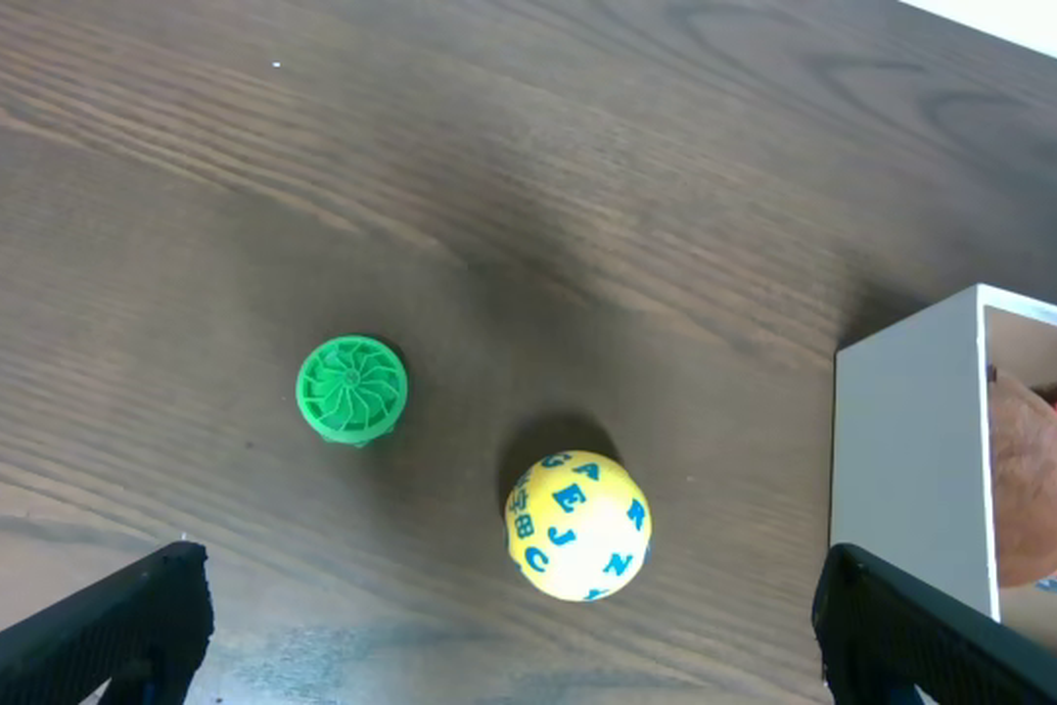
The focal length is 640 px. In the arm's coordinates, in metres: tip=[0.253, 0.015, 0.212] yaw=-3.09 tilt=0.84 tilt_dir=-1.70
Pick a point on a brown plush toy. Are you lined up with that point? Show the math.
Brown plush toy: pixel (1044, 469)
Where the gripper would land if lowered vertically: (409, 588)
Gap right in the picture ≈ 0.279 m
Gap up in the picture ≈ 0.053 m
Picture right, in the arm's axes = (cos(yaw), sin(yaw)) = (cos(-3.09), sin(-3.09)) = (-0.999, -0.052)
Picture up, in the arm's axes = (-sin(yaw), cos(yaw)) = (0.052, -0.999)
Move = gap right × picture right + gap up × picture up = 0.279 × (-0.999, -0.052) + 0.053 × (0.052, -0.999) = (-0.276, -0.067) m
New position = tip + move = (0.253, 0.015) + (-0.276, -0.067) = (-0.023, -0.052) m
Distance to move = √((-0.276)² + (-0.067)²) = 0.284 m
Lined up (within 0.02 m)? 0.284 ≥ 0.02, so no
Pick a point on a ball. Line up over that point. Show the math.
Ball: pixel (574, 510)
Where the gripper would land if lowered vertically: (409, 588)
Gap right in the picture ≈ 0.063 m
Gap up in the picture ≈ 0.031 m
Picture right, in the arm's axes = (cos(yaw), sin(yaw)) = (cos(-3.09), sin(-3.09)) = (-0.999, -0.052)
Picture up, in the arm's axes = (-sin(yaw), cos(yaw)) = (0.052, -0.999)
Move = gap right × picture right + gap up × picture up = 0.063 × (-0.999, -0.052) + 0.031 × (0.052, -0.999) = (-0.061, -0.034) m
New position = tip + move = (0.253, 0.015) + (-0.061, -0.034) = (0.192, -0.019) m
Distance to move = √((-0.061)² + (-0.034)²) = 0.070 m
Lined up already (within 0.02 m)? 0.070 ≥ 0.02, so no
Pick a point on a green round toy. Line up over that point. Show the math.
Green round toy: pixel (353, 375)
Where the gripper would land if lowered vertically: (409, 588)
Gap right in the picture ≈ -0.034 m
Gap up in the picture ≈ 0.095 m
Picture right, in the arm's axes = (cos(yaw), sin(yaw)) = (cos(-3.09), sin(-3.09)) = (-0.999, -0.052)
Picture up, in the arm's axes = (-sin(yaw), cos(yaw)) = (0.052, -0.999)
Move = gap right × picture right + gap up × picture up = -0.034 × (-0.999, -0.052) + 0.095 × (0.052, -0.999) = (0.039, -0.093) m
New position = tip + move = (0.253, 0.015) + (0.039, -0.093) = (0.292, -0.078) m
Distance to move = √(0.039² + (-0.093)²) = 0.101 m
Lined up already (within 0.02 m)? 0.101 ≥ 0.02, so no
